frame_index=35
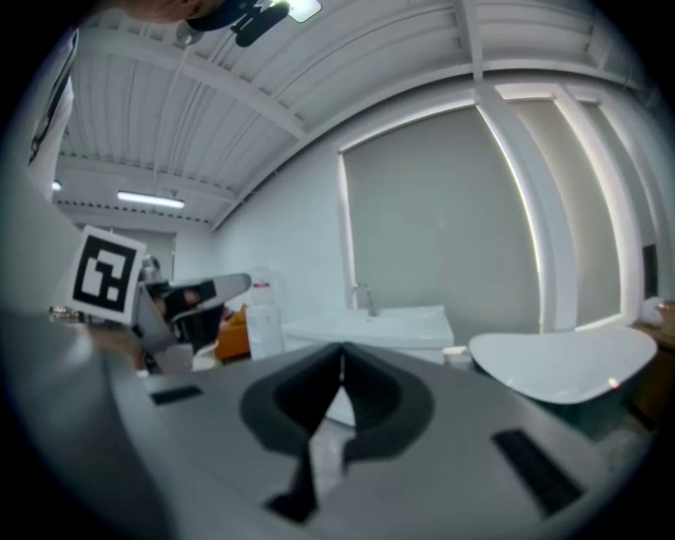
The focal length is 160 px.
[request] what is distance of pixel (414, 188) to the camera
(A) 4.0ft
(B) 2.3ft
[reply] A
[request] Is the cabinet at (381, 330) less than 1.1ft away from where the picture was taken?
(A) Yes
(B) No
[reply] B
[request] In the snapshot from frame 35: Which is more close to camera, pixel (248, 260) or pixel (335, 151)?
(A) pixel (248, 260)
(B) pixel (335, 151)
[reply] B
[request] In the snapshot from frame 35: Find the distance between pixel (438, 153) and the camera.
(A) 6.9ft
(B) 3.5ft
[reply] B
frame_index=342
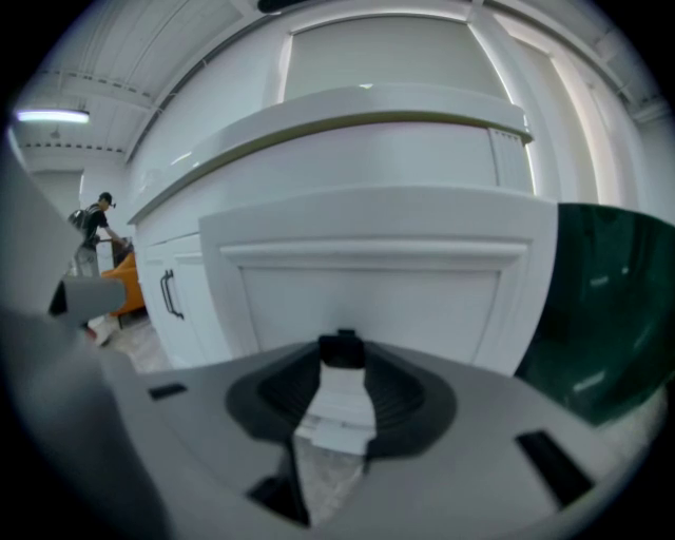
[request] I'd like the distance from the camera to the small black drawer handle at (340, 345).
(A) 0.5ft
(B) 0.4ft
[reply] B
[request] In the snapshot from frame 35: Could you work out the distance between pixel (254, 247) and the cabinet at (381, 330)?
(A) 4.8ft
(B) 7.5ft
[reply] B
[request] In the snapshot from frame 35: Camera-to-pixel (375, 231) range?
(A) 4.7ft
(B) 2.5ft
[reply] A
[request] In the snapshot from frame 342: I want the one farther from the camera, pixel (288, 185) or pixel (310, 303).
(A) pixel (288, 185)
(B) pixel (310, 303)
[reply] A
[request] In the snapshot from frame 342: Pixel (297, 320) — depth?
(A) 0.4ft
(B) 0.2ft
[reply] A
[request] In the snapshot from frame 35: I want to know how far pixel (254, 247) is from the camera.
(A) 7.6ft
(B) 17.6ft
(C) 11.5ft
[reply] A
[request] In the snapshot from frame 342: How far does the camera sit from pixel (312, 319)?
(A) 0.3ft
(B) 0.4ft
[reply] B
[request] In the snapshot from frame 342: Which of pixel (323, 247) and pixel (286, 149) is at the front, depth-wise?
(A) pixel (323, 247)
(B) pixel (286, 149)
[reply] A
